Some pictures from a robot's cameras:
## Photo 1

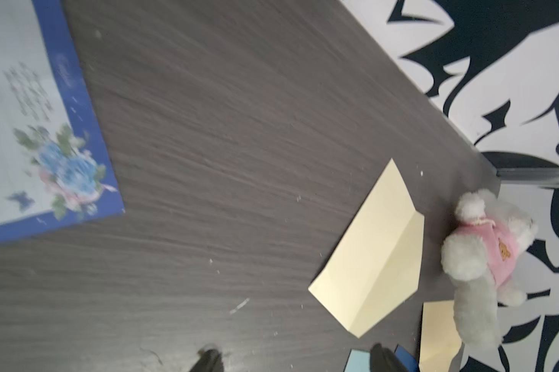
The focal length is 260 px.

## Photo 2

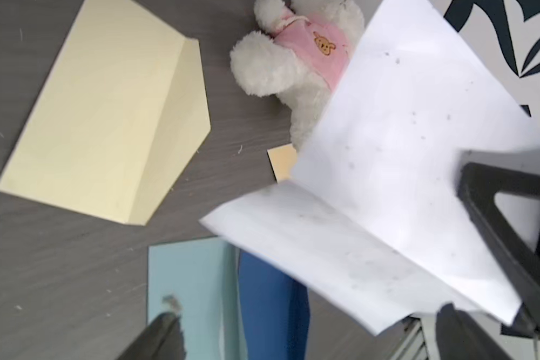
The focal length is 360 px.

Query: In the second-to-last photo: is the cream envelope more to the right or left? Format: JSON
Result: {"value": "right"}
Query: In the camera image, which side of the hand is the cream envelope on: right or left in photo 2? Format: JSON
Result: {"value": "left"}
